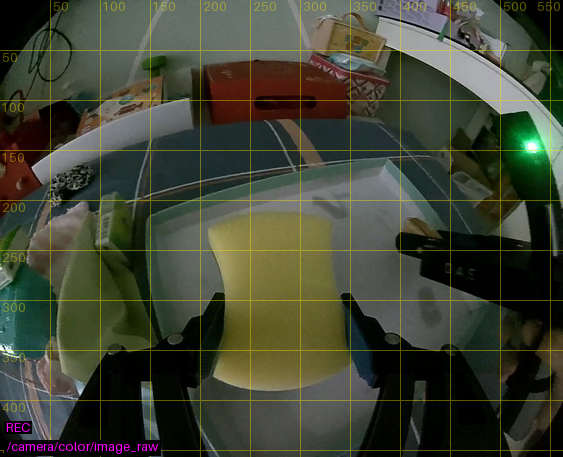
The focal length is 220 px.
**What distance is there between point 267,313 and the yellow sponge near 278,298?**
Roughly 9 mm.

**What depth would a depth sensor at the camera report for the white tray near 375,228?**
I'd estimate 222 mm.

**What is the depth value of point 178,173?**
Point 178,173 sits about 242 mm away.

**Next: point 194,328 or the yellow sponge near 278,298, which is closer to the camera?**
It looks like point 194,328 is nearer.

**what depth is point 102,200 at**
I'd estimate 156 mm.

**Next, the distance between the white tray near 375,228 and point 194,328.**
The distance is about 207 mm.

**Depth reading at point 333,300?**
Close to 103 mm.

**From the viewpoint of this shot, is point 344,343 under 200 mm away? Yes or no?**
Yes

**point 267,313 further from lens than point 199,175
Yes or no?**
No

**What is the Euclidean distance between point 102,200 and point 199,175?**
Roughly 122 mm in a straight line.

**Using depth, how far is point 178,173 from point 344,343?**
The distance is about 257 mm.

